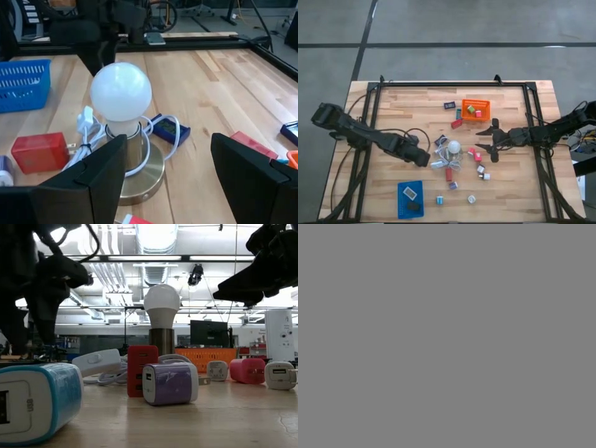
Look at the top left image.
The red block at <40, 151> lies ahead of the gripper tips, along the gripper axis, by 11.9 centimeters.
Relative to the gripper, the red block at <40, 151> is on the left.
